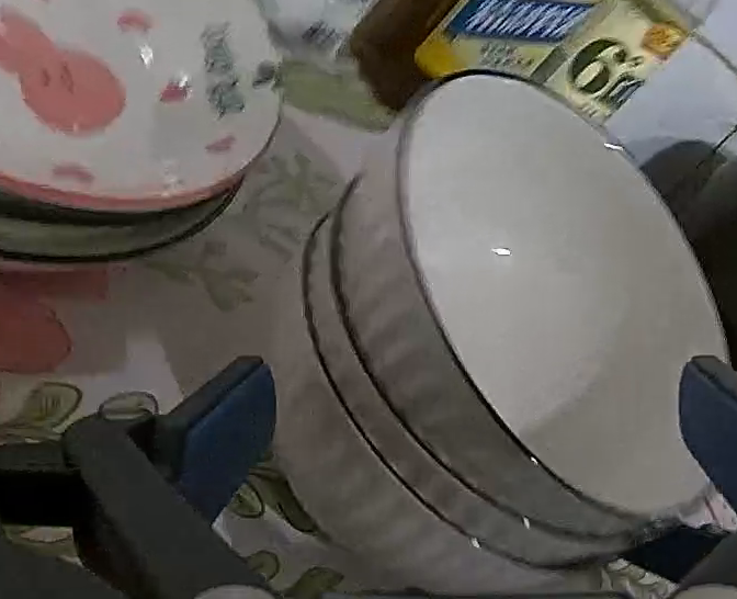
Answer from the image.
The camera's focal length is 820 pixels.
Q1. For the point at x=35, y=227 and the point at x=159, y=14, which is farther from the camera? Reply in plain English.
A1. The point at x=159, y=14 is more distant.

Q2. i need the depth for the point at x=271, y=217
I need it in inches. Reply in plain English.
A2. It's roughly 11.9in from the lens.

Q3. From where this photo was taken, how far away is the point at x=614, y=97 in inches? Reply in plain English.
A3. Looks like 18.5in.

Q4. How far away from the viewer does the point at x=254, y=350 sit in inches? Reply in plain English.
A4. The point at x=254, y=350 sits about 9.9in away.

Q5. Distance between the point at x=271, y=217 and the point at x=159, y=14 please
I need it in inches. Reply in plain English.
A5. About 3.4in, straight-line.

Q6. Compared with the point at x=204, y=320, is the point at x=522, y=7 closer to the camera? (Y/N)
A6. N.

